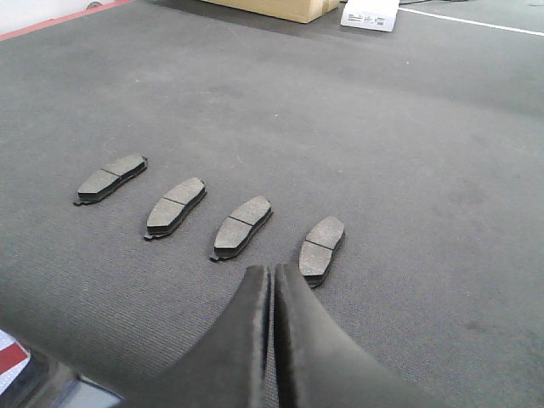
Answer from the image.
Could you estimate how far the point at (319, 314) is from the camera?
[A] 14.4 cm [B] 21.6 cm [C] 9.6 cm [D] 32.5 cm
C

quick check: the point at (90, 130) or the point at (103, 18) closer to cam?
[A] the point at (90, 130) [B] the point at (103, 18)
A

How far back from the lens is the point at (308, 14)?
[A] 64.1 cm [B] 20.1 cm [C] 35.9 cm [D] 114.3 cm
D

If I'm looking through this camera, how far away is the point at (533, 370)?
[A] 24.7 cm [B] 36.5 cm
B

